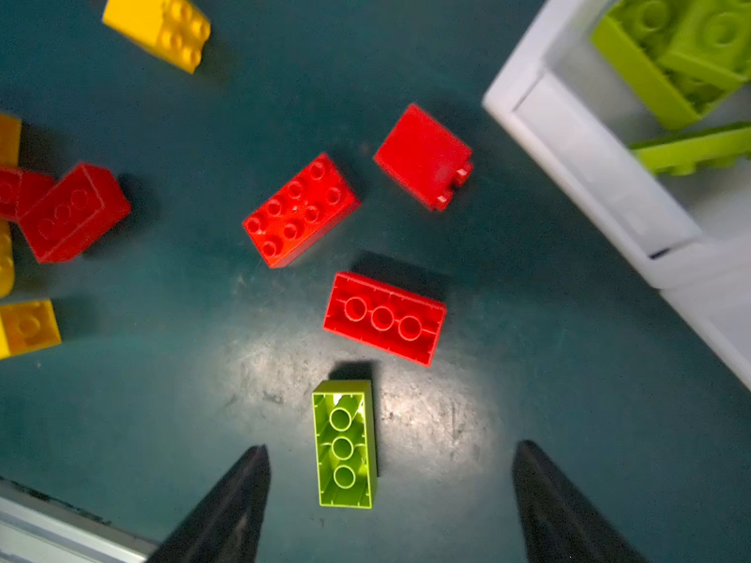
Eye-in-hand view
Query: In the camera's image, would moving the green brick near column 721, row 38 straight to the left head it toward the square yellow brick near column 16, row 329? Return JSON.
Result: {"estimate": "yes"}
Query: After rotating the image 180 degrees, would the square yellow brick near column 16, row 329 be shown higher than the green lego near column 344, row 425? Return JSON.
Result: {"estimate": "no"}
Query: Someone says the green brick near column 721, row 38 is nearer to the camera than the square yellow brick near column 16, row 329. Are they right? Return JSON.
Result: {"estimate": "yes"}
Query: If the square yellow brick near column 16, row 329 gets towed away from the middle of the image, which side goes last, right or left? Return JSON.
Result: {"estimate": "right"}
Query: If a cursor moved straight across the picture from right to left, would it pass the green brick near column 721, row 38 before the green lego near column 344, row 425? Return JSON.
Result: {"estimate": "yes"}
Query: A rope from the camera is just long enough to reach the square yellow brick near column 16, row 329. Would it reach the green brick near column 721, row 38 too? Return JSON.
Result: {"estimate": "yes"}
